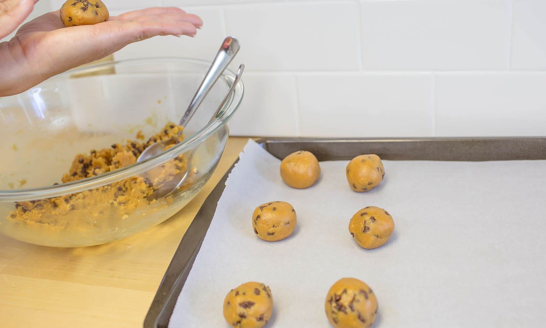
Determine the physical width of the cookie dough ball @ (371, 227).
3.6cm
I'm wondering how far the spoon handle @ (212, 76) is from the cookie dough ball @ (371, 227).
24.4cm
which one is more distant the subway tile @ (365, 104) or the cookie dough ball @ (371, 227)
The subway tile
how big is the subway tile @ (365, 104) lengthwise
15.5cm
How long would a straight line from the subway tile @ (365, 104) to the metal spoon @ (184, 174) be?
24.9cm
